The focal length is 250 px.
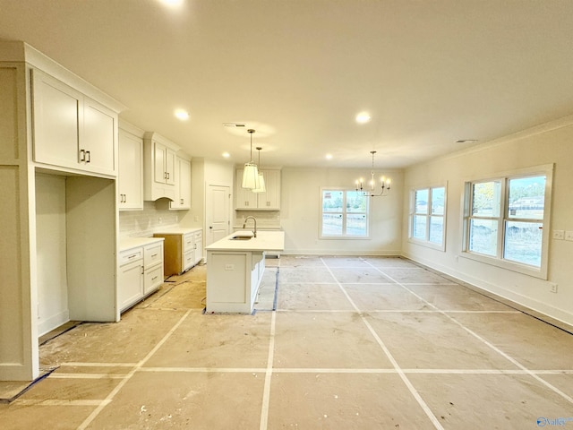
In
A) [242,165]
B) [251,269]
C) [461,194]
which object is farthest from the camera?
[242,165]

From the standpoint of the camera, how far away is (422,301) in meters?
3.77

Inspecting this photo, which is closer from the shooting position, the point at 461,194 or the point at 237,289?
the point at 237,289

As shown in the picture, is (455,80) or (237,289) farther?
(237,289)

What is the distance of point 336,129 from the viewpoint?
12.0 ft

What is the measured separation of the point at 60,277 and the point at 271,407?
9.11 ft

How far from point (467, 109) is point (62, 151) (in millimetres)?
4130

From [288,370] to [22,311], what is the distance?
215cm

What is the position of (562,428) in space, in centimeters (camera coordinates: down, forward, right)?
(137, 162, 177)

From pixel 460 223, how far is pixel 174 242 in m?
5.61

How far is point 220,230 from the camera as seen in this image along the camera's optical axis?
6.40 metres

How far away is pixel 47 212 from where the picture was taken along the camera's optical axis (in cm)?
270

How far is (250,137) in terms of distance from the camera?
163 inches

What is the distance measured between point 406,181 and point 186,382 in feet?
22.8

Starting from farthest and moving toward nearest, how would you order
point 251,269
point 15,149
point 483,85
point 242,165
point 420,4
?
point 242,165, point 251,269, point 483,85, point 15,149, point 420,4

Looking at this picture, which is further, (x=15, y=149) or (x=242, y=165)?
(x=242, y=165)

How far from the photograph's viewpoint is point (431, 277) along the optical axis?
5090 mm

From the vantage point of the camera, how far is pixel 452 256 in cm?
519

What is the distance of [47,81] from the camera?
2053 mm

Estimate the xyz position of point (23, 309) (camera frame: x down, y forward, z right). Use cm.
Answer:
(73, 195, -203)

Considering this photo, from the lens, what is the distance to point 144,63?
2.02m

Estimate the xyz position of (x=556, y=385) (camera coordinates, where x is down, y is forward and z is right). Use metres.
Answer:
(1.36, 2.02, 2.16)

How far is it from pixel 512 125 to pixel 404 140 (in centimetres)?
135
